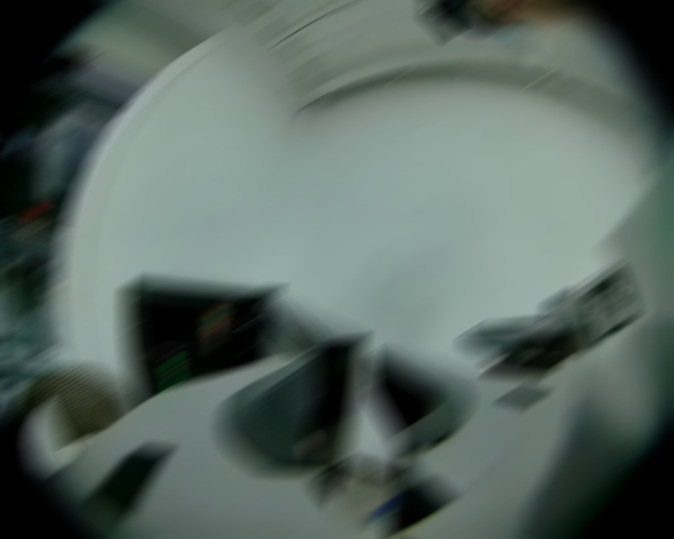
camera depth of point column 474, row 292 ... 19.1 in.
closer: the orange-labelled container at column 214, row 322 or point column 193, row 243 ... The orange-labelled container at column 214, row 322.
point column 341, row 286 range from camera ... 29.1 in.
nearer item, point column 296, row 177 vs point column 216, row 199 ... Point column 216, row 199.
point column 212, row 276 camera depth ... 25.2 in.
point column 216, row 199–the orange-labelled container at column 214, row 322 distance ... 23.0 in.
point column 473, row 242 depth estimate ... 19.8 in.
